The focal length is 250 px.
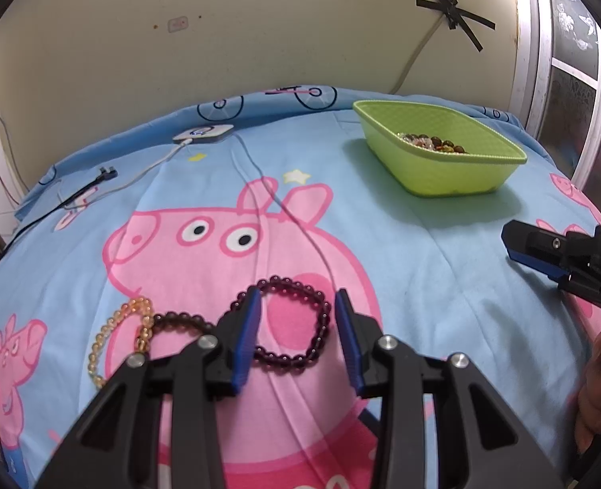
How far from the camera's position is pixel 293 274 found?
0.510 ft

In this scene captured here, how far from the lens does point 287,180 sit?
0.754 feet

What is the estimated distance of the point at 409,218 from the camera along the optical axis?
0.184 metres

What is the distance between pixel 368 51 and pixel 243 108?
0.798ft

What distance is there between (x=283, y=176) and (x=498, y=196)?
23.9 centimetres

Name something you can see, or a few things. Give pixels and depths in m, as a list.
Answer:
- bed [433,274]: 0.146 m

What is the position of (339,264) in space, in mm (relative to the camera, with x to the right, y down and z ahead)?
(25, 13, 159)

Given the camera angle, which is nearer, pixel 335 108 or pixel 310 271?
pixel 310 271

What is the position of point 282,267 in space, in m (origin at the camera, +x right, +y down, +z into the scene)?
(-0.012, 0.015, 0.160)

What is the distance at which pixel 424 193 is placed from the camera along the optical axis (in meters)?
0.199

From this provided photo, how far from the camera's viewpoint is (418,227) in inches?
6.98

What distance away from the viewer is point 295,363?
0.113 metres

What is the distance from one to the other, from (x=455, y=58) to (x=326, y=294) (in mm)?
541

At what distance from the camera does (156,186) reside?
0.804 ft

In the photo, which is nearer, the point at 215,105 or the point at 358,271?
the point at 358,271

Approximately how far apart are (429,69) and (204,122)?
440 millimetres

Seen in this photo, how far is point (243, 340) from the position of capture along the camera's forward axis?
3.20 inches

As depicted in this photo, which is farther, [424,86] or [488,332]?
[424,86]
